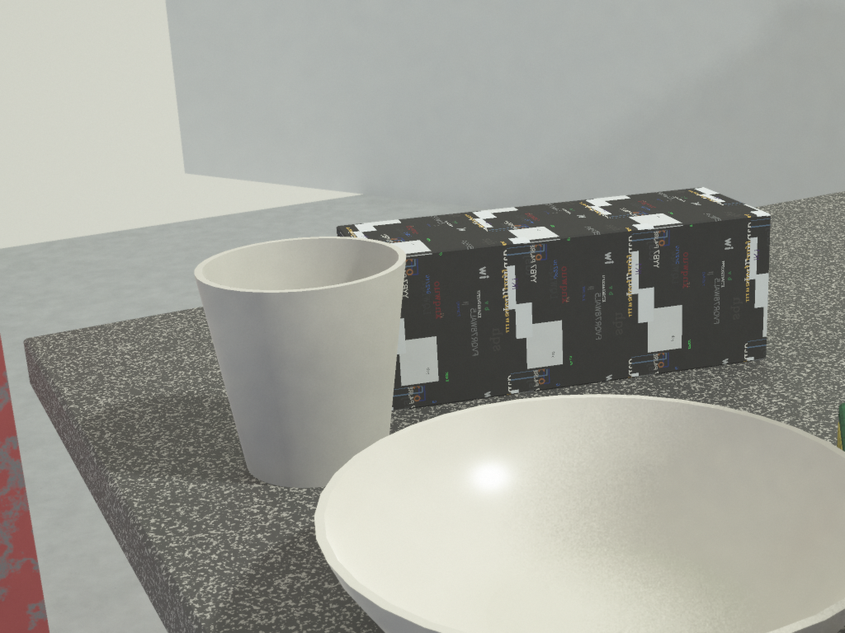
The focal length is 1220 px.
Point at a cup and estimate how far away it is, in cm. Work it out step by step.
Pixel: (305, 349)
Endpoints: (223, 382), (398, 335)
Span in the image = sqrt((398 - 223)^2 + (382 - 335)^2) = 181 px
Actual span ≈ 7.2 cm
Depth = focal length * actual span / span in the image = 1220 * 7.2 / 181 = 48.5 cm
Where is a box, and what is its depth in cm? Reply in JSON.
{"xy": [575, 293], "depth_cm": 56.7}
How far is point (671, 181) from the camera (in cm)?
428.0
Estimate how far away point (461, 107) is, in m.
4.766
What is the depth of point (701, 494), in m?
0.425
